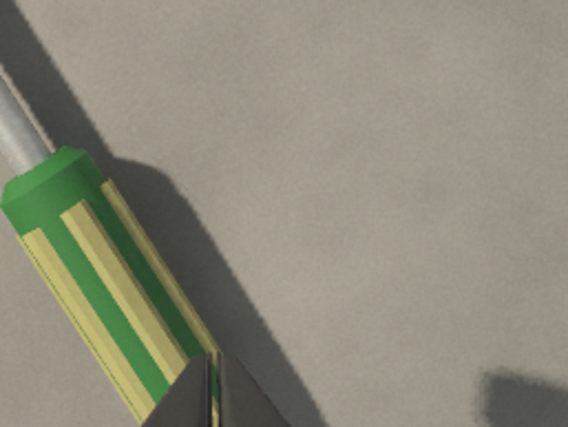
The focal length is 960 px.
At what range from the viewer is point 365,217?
0.676 ft

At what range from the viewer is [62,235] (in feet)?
0.590

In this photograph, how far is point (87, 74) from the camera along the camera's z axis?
19.4cm

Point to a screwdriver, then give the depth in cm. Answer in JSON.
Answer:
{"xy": [62, 209], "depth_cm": 17.9}

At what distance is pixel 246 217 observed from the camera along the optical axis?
0.204m
